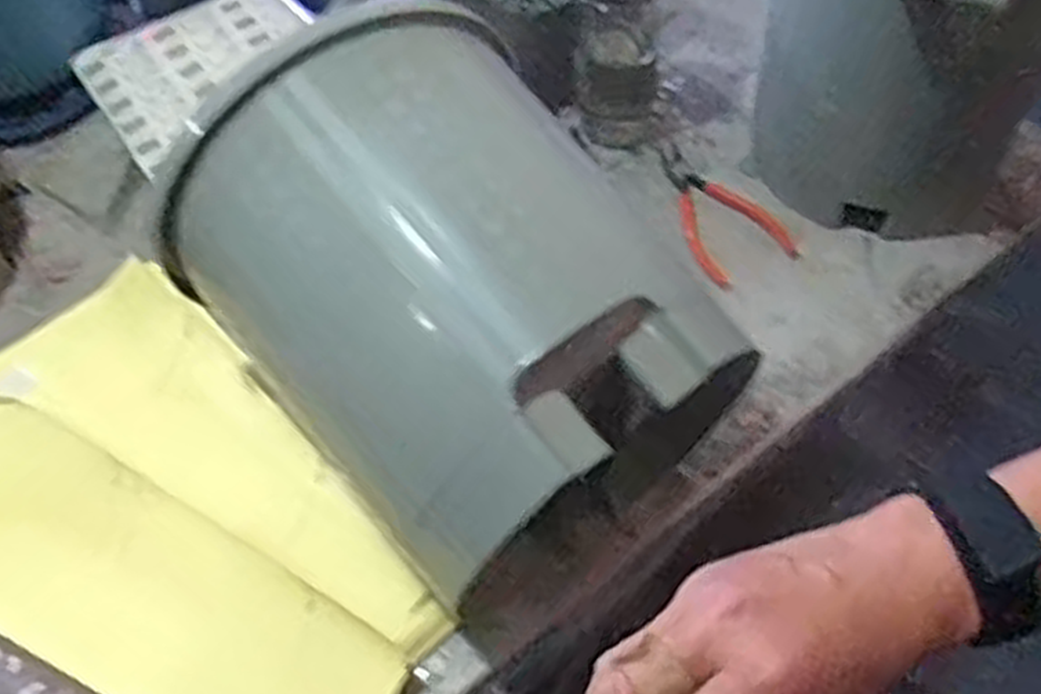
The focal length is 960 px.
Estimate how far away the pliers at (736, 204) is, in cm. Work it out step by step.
Edge pixels: (663, 144), (727, 290)
Physical size across the view ≈ 13.0 cm
Size in the image = √((727 − 663)² + (290 − 144)²) = 159 px
Distance from the camera = focal length × physical size / size in the image = 960 × 13.0 / 159 = 78.5 cm
